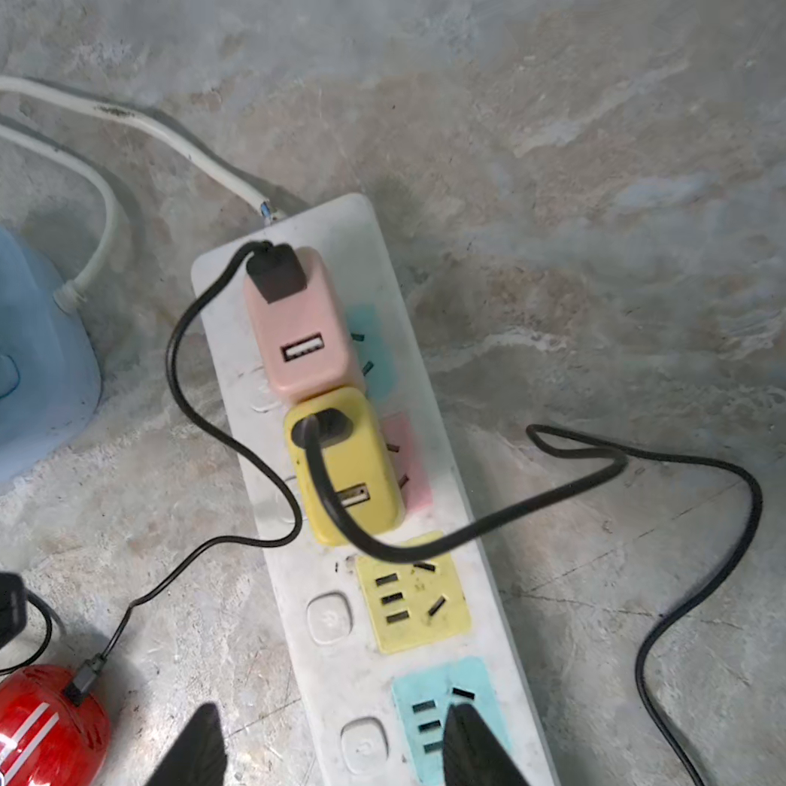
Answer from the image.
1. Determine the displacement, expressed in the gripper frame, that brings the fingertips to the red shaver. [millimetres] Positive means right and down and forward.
(-120, 108, 60)
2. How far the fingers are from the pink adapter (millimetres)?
99
